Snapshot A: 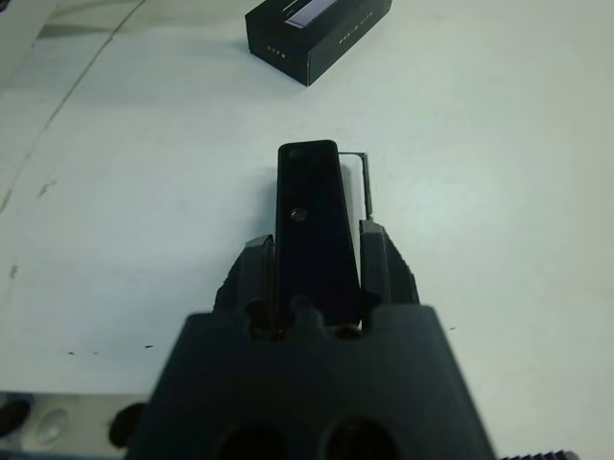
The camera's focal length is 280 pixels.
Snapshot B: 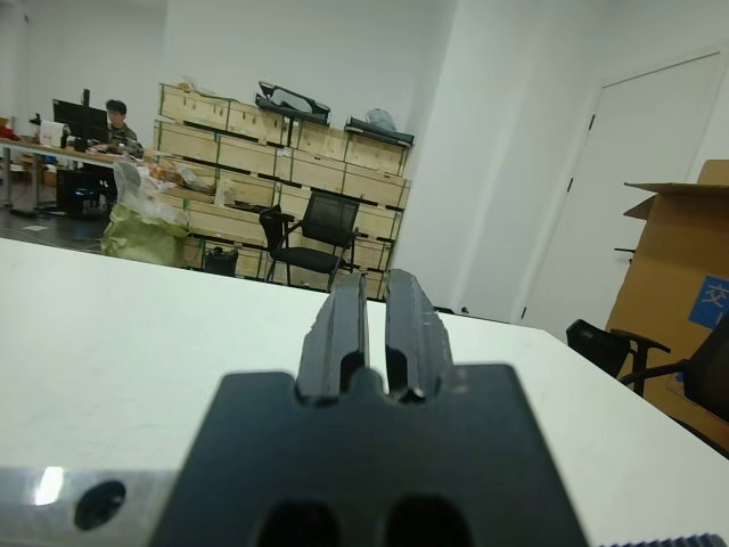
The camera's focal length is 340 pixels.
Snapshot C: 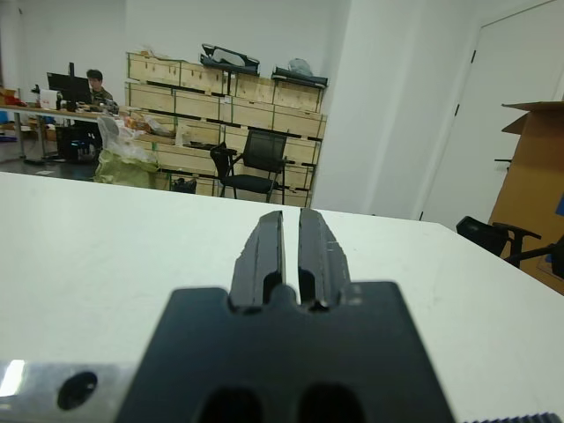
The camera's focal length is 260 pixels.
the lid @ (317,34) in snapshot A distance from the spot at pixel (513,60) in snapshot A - 0.157 meters
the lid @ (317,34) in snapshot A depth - 0.177 meters
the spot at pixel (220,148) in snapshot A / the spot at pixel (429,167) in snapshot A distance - 0.132 meters
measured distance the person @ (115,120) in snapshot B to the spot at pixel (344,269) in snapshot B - 2.459 meters
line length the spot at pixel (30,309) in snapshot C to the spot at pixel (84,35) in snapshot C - 4.114 meters
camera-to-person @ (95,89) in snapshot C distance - 2.912 meters
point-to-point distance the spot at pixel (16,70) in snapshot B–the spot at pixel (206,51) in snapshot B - 2.038 meters
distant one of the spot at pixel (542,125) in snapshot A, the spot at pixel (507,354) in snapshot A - The spot at pixel (542,125) in snapshot A
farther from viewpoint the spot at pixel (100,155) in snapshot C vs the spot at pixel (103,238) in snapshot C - The spot at pixel (100,155) in snapshot C
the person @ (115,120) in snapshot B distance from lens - 2.884 meters
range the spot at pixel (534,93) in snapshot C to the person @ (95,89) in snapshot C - 4.003 meters
